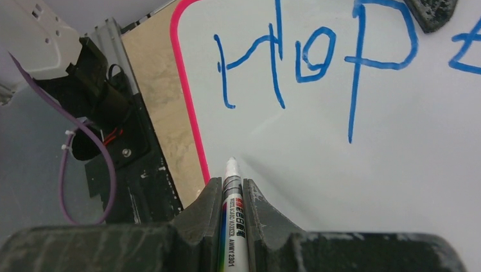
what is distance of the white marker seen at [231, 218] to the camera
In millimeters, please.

About 105 millimeters.

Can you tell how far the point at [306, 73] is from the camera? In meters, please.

About 0.171 meters.

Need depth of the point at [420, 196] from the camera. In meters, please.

About 0.176 meters.

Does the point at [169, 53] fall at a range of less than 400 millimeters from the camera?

No.

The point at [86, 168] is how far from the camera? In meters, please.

About 0.452 meters.

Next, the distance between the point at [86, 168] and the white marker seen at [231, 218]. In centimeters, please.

About 42.8 centimeters.

